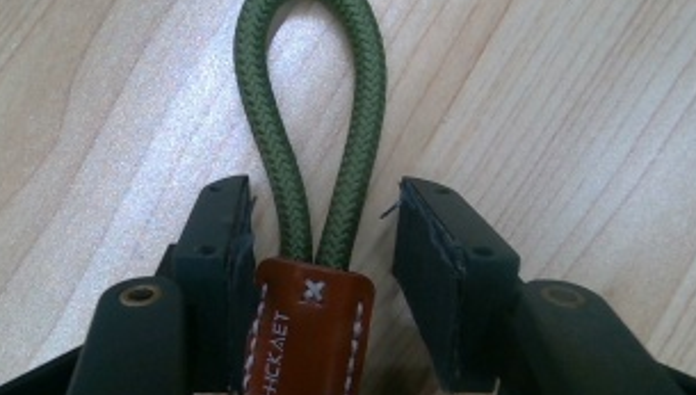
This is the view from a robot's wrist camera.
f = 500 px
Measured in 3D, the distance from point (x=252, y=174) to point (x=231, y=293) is 0.043 meters.
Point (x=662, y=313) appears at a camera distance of 0.122 meters.
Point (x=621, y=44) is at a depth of 0.125 meters.
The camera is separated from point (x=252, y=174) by 0.112 meters.
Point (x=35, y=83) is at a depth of 0.106 meters.
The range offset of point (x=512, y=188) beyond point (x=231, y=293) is 0.046 meters.
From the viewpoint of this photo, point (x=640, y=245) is 0.122 meters away.
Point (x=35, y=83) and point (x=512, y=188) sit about 0.111 meters from each other.
